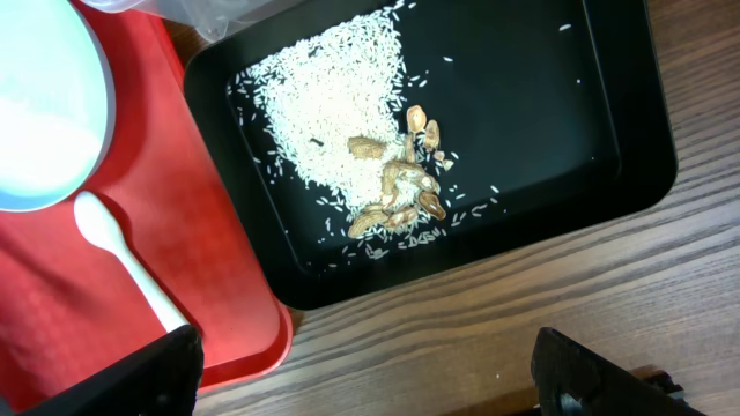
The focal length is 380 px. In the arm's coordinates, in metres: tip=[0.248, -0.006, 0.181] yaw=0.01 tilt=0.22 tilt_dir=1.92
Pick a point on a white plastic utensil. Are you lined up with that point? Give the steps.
White plastic utensil: at (98, 227)
Where the gripper would land: (386, 200)
Gap right in the image ≈ -0.233 m
Gap up in the image ≈ -0.027 m
Image right, in the arm's axes = (cos(yaw), sin(yaw)) = (cos(0.01), sin(0.01)) = (1.000, 0.010)
Image up, in the arm's axes = (-sin(yaw), cos(yaw)) = (-0.010, 1.000)
Move = gap right × image right + gap up × image up = -0.233 × (1.000, 0.010) + (-0.027) × (-0.010, 1.000) = (-0.233, -0.029) m
Target = tip + move = (0.248, -0.006) + (-0.233, -0.029) = (0.015, -0.035) m
Length of the move = √((-0.233)² + (-0.029)²) = 0.235 m
Lined up (within 0.02 m)? 0.235 ≥ 0.02, so no
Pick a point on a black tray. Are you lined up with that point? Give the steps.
Black tray: at (561, 139)
Where the gripper would land: (386, 200)
Gap right in the image ≈ 0.118 m
Gap up in the image ≈ 0.046 m
Image right, in the arm's axes = (cos(yaw), sin(yaw)) = (cos(0.01), sin(0.01)) = (1.000, 0.010)
Image up, in the arm's axes = (-sin(yaw), cos(yaw)) = (-0.010, 1.000)
Move = gap right × image right + gap up × image up = 0.118 × (1.000, 0.010) + 0.046 × (-0.010, 1.000) = (0.118, 0.047) m
Target = tip + move = (0.248, -0.006) + (0.118, 0.047) = (0.366, 0.041) m
Length of the move = √(0.118² + 0.047²) = 0.127 m
Lined up (within 0.02 m)? 0.127 ≥ 0.02, so no
